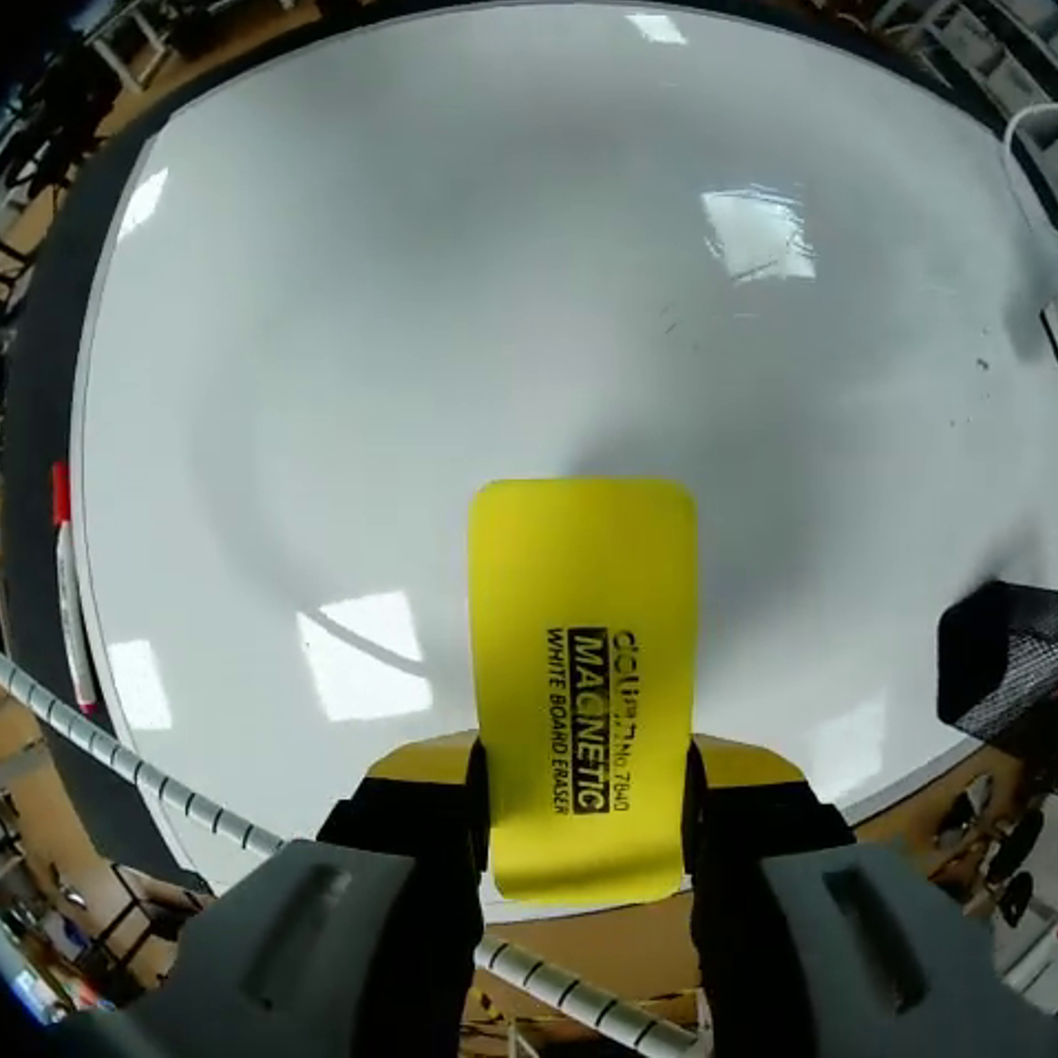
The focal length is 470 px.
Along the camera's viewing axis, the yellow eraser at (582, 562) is 4 inches out.
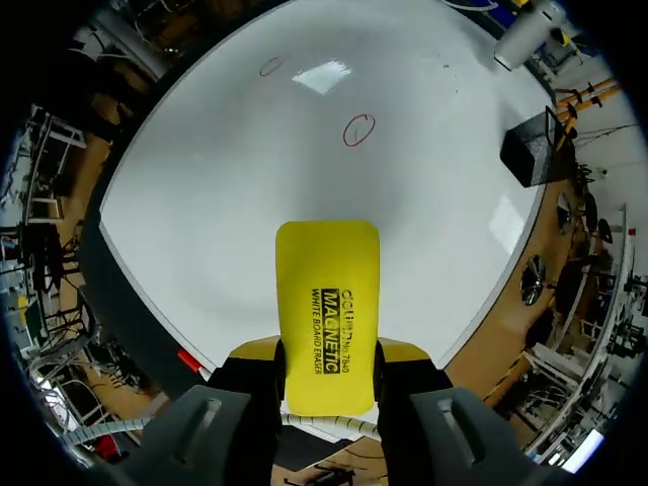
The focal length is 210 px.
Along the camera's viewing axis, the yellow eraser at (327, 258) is 4 inches out.
